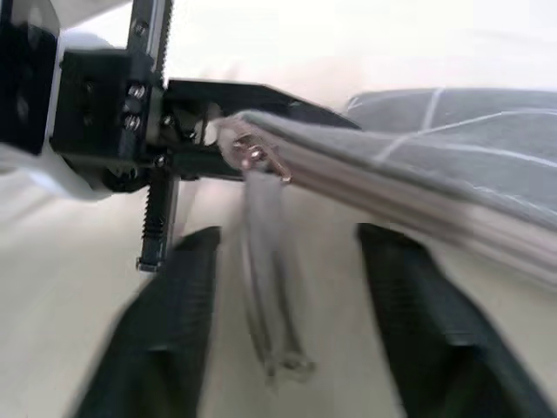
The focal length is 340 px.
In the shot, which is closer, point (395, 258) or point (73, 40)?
point (395, 258)

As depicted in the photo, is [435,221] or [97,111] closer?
[435,221]

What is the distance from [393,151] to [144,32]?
0.098 metres

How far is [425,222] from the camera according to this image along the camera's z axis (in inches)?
2.89

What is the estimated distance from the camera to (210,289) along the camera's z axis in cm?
7.7

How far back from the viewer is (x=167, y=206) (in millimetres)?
136

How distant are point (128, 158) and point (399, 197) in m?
0.083

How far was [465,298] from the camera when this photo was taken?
0.066 meters

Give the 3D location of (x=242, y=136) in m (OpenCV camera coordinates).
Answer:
(-0.009, -0.020, 0.097)

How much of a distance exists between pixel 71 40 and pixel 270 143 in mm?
78

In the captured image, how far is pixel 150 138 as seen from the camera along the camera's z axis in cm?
11.5

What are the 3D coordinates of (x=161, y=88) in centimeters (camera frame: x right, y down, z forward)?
(-3.9, -4.1, 11.8)

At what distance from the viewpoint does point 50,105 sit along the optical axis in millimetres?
106

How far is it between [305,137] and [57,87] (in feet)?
0.267

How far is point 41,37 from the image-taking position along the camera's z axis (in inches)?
3.96

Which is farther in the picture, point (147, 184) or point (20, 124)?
point (147, 184)

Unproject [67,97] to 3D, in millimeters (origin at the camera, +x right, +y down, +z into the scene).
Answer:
(-65, -35, 107)

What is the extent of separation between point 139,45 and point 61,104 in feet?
0.112

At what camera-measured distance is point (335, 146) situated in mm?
78

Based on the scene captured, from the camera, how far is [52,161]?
4.38 inches

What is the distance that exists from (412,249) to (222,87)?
84 mm
